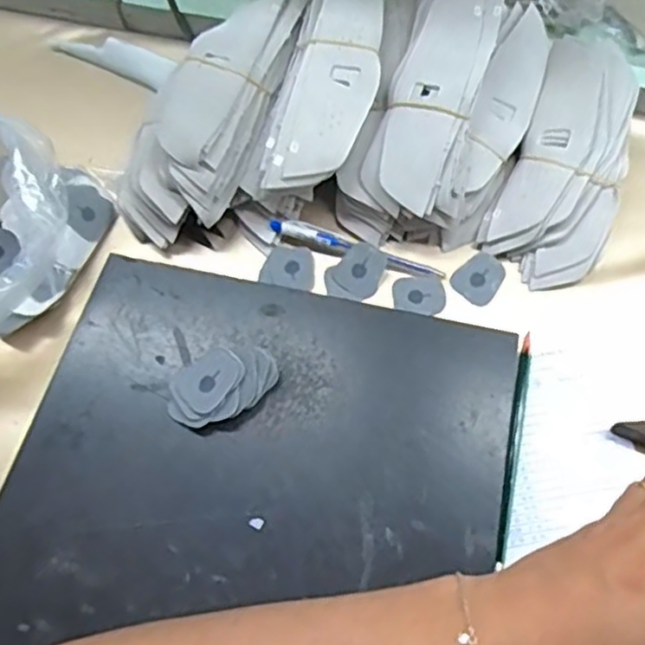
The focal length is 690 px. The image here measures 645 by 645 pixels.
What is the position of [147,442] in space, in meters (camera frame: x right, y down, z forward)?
(-0.111, 0.075, 0.457)

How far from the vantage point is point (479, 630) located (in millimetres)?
290

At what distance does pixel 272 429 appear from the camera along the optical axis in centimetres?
45.7

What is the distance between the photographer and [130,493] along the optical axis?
444 mm

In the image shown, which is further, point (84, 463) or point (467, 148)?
point (467, 148)

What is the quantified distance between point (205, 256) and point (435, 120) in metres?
0.205

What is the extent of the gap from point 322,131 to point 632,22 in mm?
289

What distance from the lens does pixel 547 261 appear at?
505mm

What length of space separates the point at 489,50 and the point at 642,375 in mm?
266

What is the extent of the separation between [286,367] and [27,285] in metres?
0.180

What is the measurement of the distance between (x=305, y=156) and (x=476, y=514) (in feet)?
0.869

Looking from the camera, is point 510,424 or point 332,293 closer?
point 510,424

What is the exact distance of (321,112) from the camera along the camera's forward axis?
502mm

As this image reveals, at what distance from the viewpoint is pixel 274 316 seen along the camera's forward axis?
48.8 cm

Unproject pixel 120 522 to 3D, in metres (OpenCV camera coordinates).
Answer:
(-0.121, 0.119, 0.438)

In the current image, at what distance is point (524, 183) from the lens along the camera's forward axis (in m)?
0.523

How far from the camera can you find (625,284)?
51.4cm

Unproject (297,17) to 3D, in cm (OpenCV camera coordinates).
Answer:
(-2.1, -25.6, 56.0)

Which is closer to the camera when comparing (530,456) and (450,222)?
(530,456)

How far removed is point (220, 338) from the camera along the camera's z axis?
0.484m

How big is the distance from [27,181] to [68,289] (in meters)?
0.090
